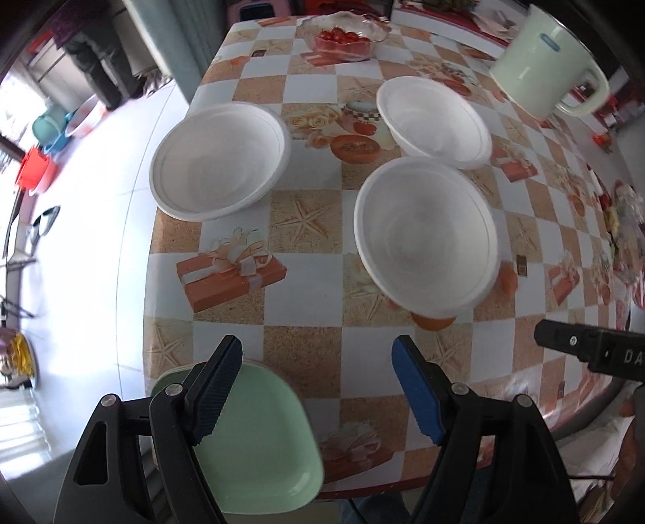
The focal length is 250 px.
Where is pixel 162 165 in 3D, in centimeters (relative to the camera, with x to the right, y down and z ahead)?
(-14.9, -10.6, 18.8)

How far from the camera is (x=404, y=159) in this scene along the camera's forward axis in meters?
0.187

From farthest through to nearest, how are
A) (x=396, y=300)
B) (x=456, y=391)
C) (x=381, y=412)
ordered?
1. (x=381, y=412)
2. (x=396, y=300)
3. (x=456, y=391)

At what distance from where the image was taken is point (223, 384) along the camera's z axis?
83 mm

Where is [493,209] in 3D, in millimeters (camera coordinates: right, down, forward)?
(208, -78, 233)

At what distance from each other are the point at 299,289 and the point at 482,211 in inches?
7.21

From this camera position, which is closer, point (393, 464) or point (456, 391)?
point (456, 391)

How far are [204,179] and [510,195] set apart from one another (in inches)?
14.47

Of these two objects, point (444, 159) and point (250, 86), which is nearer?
point (444, 159)

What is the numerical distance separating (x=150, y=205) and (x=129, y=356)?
629 mm

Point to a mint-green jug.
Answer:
(540, 68)

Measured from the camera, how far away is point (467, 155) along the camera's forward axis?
22.3 centimetres

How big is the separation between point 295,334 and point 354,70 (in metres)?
0.355

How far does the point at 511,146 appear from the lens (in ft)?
0.825

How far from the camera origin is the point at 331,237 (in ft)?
0.734

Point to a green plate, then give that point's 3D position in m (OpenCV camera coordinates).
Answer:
(262, 443), at (-0.049, 0.149, 0.181)

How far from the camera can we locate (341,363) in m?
0.207

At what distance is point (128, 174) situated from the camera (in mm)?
871

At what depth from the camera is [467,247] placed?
203 millimetres
